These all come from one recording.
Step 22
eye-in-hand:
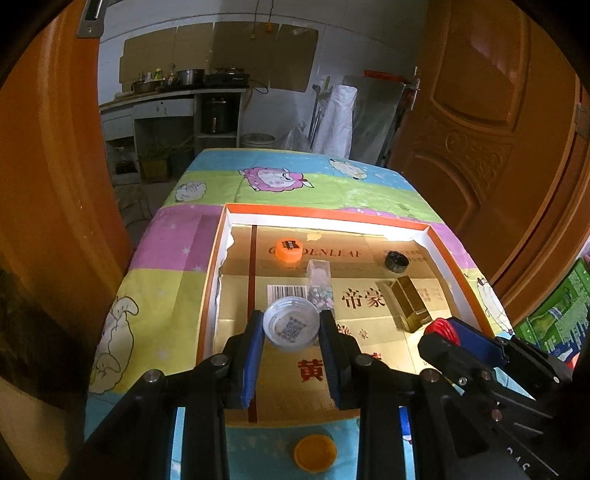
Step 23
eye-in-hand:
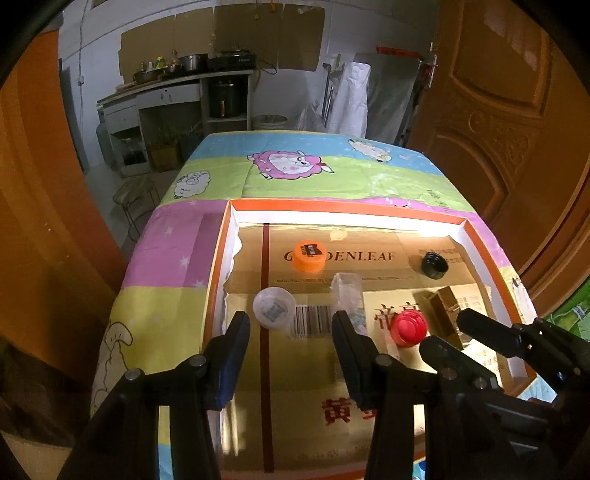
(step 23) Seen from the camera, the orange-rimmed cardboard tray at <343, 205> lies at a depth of 22.3cm.
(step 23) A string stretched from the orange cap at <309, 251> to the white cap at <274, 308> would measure 6.3cm.
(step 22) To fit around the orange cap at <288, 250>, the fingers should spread 3.1cm.
